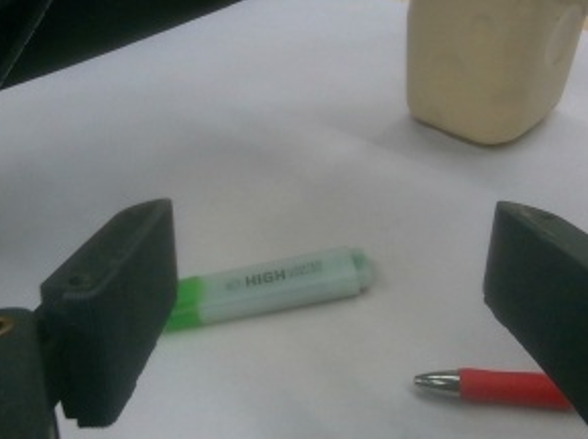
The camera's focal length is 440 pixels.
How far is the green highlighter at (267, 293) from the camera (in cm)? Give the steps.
Physical size ≈ 2.3 cm
Edges: (262, 264), (271, 312)
Size in pixels = sqrt((271 - 262)^2 + (312 - 264)^2) = 49 px
Depth = focal length * physical size / size in pixels = 440 * 2.3 / 49 = 20.7 cm
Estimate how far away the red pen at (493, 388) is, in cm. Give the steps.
Physical size ≈ 1.1 cm
Edges: (492, 402), (495, 370)
Size in pixels = sqrt((495 - 492)^2 + (402 - 370)^2) = 32 px
Depth = focal length * physical size / size in pixels = 440 * 1.1 / 32 = 15.1 cm
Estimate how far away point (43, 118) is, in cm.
40.1
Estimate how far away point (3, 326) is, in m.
0.062
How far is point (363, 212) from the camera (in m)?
0.254
